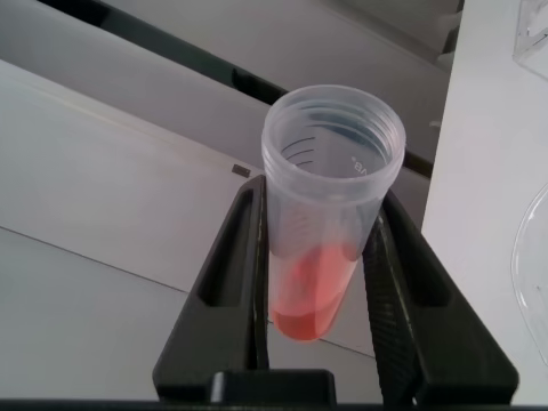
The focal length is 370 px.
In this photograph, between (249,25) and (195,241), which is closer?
(195,241)

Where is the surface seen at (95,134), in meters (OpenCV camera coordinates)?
(-0.410, -0.164, 0.847)

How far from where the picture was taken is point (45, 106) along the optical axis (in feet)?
2.689

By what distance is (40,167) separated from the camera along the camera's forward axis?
88.9cm

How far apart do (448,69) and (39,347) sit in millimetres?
1884

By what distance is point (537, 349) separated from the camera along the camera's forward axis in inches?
9.00

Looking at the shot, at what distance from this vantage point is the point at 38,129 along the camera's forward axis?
845 mm

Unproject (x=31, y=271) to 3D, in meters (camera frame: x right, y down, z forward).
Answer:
(-0.641, 0.173, 0.973)

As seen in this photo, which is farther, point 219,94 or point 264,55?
point 264,55

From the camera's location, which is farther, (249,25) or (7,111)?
(249,25)

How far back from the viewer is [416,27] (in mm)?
1970

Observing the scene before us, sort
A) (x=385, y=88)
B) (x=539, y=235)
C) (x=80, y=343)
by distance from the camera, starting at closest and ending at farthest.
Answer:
(x=539, y=235), (x=80, y=343), (x=385, y=88)

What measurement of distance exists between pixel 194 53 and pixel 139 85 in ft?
1.724

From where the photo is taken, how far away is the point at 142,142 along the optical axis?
2.810ft

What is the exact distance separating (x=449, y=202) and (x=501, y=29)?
0.680ft

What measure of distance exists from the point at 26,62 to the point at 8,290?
624mm

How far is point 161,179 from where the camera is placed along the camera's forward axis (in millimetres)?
896

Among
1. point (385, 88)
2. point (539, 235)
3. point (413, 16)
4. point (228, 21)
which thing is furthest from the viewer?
point (413, 16)

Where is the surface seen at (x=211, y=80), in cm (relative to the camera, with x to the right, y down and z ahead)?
(-17.7, -35.7, 105.4)

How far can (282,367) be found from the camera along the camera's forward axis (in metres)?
1.066

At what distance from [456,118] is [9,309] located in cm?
109.5

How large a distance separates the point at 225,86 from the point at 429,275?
3.440 feet

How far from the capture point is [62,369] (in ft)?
3.099
